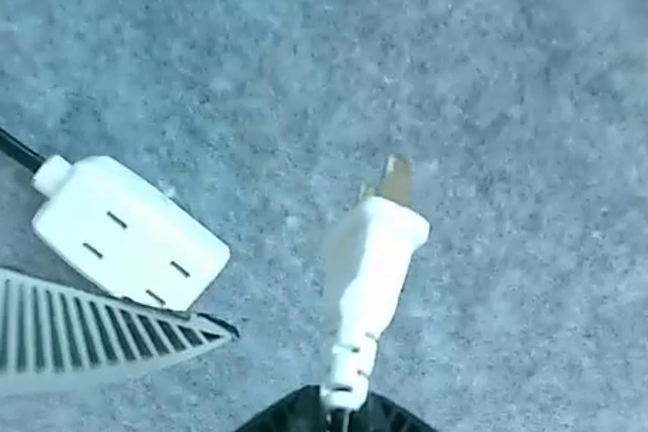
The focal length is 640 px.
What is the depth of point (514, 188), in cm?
20.3
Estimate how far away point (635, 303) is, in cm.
21.6
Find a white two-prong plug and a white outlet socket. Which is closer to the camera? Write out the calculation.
White two-prong plug: at (372, 256), depth ≈ 12.3 cm
White outlet socket: at (130, 229), depth ≈ 18.6 cm
Comparison: 12.3 < 18.6
Closer: white two-prong plug
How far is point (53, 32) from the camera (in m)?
0.185
